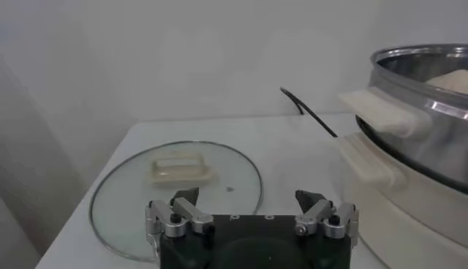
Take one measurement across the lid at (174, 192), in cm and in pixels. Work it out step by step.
True size ~ 28.2 cm
Opposite edges: (94, 230), (248, 159)
Size in pixels = sqrt((248 - 94)**2 + (230 - 159)**2) = 170 px
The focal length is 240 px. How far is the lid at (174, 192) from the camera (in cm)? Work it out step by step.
Depth = focal length * true size / size in pixels = 240 * 28.2 / 170 = 39.8 cm
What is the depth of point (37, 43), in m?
0.53
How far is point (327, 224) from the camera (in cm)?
15.1
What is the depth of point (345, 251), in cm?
13.8
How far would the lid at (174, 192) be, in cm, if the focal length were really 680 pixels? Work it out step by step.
Depth = focal length * true size / size in pixels = 680 * 28.2 / 170 = 112.8 cm
